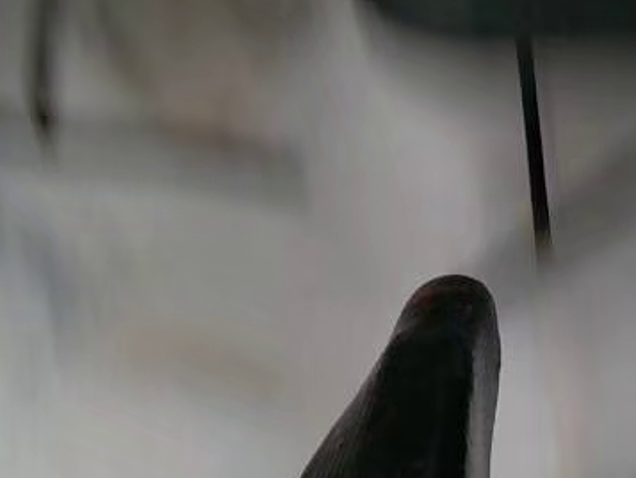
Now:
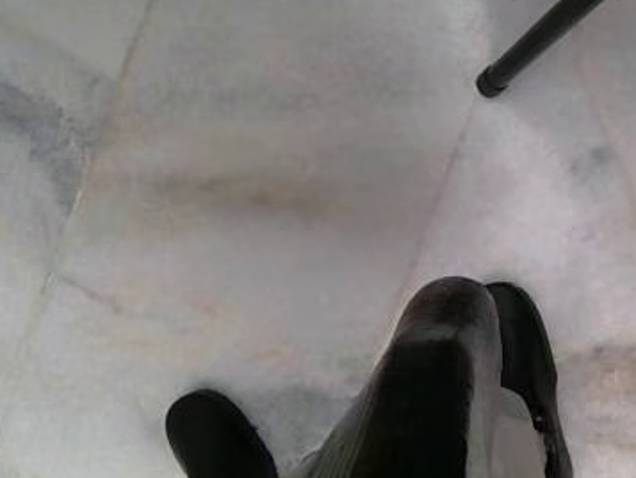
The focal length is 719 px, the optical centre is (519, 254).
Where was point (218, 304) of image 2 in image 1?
[153, 455]
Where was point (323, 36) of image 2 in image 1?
[321, 237]
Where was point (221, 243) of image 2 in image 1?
[176, 398]
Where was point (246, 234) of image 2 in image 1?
[201, 395]
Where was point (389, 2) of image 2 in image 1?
[384, 220]
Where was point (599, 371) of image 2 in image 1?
out of view
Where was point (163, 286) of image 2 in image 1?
[108, 427]
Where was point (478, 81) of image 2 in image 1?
hidden
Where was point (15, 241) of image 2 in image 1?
out of view
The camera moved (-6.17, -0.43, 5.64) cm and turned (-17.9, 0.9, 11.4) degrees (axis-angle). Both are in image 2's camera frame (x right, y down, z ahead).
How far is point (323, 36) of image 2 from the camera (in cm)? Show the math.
In image 1: (321, 237)
Lens distortion: small
With the camera's turn undone = (321, 237) rotated by (17.9, -0.9, -11.4) degrees = (276, 48)
Shift in x = 276 - 323 = -47 px
Pixels from centre = 276 - 519 = -243 px
Depth = (focal length · move right - pixels from centre · move ahead) / shift = (719 · (-6.17) - (-243) · 5.64) / (-47) = (-4436.23 - (-1370.52)) / (-47) = -3065.71 / (-47) = 65.2 cm
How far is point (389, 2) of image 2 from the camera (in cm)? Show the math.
In image 1: (384, 220)
Lens distortion: small
With the camera's turn undone = (384, 220) rotated by (17.9, -0.9, -11.4) degrees = (336, 16)
Shift in x = 336 - 389 = -53 px
Pixels from centre = 336 - 519 = -183 px
Depth = (focal length · move right - pixels from centre · move ahead) / shift = (719 · (-6.17) - (-183) · 5.64) / (-53) = (-4436.23 - (-1032.12)) / (-53) = -3404.11 / (-53) = 64.2 cm
